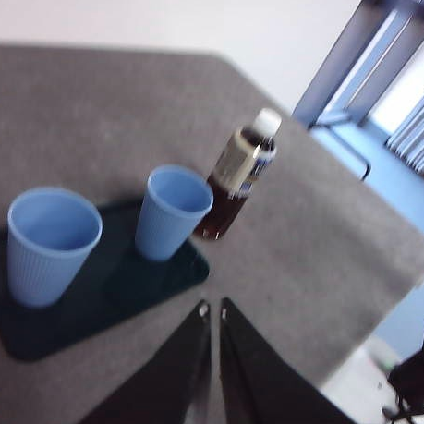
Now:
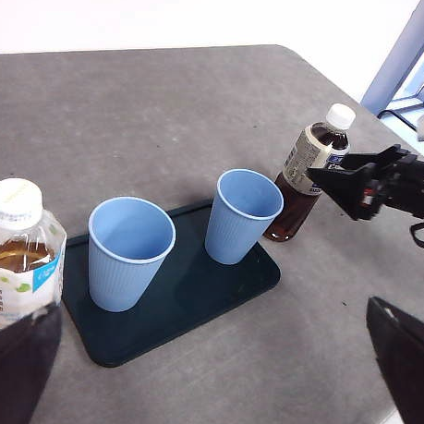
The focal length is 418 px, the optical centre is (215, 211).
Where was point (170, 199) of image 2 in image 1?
[100, 194]
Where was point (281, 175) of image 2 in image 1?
[212, 174]
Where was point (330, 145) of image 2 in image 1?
[257, 147]
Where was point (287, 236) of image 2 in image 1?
[217, 235]
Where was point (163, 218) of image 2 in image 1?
[90, 211]
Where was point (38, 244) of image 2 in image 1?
out of view
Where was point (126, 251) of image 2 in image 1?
[48, 244]
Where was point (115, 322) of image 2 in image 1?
[36, 316]
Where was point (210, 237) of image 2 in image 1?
[139, 233]
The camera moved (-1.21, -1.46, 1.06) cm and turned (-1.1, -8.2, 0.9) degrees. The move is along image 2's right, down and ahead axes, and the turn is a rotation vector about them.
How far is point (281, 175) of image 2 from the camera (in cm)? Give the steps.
Match in image 1: (212, 174)
Lens distortion: small
Corrected for the turn = (212, 174) rotated by (1.1, 8.2, -0.9) degrees = (272, 165)
Disparity in y = 165 - 175 = -10 px
Pixels from centre = 165 - 211 = -46 px
Depth = (focal length * move down - pixels from centre * move ahead) / disparity = (418 * (-1.46) - (-46) * 1.06) / (-10) = (-610.28 - (-48.76)) / (-10) = -561.52 / (-10) = 56.2 cm
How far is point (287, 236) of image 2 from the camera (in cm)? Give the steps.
Match in image 1: (217, 235)
Lens distortion: small
Corrected for the turn = (217, 235) rotated by (1.1, 8.2, -0.9) degrees = (278, 227)
Disparity in x = 278 - 287 = -9 px, too small to triangulate
Estimated depth ≈ 61.5 cm
